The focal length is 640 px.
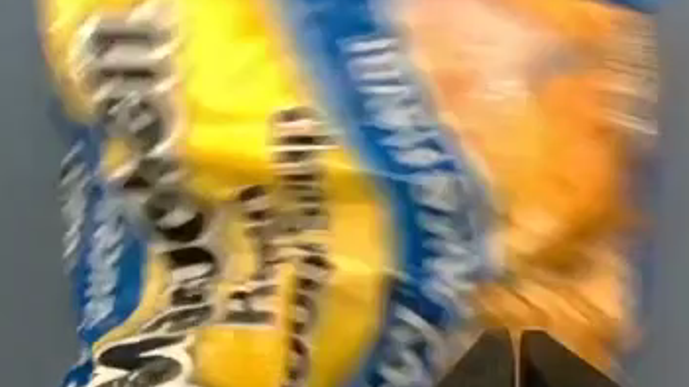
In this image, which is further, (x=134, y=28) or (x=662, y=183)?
(x=662, y=183)

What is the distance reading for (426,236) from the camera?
0.110 meters

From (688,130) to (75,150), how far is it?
0.435 feet

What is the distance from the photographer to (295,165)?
112mm

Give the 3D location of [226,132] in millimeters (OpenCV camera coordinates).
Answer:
(-19, -10, 114)

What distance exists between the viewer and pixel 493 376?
0.264 feet

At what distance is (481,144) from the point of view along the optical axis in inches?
4.55

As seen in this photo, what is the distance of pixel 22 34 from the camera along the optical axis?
5.33 inches

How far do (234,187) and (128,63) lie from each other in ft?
0.093

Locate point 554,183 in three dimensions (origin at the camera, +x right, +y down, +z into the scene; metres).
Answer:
(0.040, -0.002, 0.116)

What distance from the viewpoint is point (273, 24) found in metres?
0.120

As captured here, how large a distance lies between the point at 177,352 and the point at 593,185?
80mm

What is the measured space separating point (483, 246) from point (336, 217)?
0.087ft

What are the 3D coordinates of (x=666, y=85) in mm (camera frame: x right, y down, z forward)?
(77, -26, 144)

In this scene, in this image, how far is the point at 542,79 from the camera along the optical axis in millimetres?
120

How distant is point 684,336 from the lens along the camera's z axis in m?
0.141

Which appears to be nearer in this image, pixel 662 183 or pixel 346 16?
pixel 346 16

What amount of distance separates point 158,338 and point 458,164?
0.058 meters

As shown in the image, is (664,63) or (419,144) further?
(664,63)

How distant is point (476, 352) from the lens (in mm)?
90

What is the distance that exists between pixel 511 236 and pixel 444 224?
0.013 meters
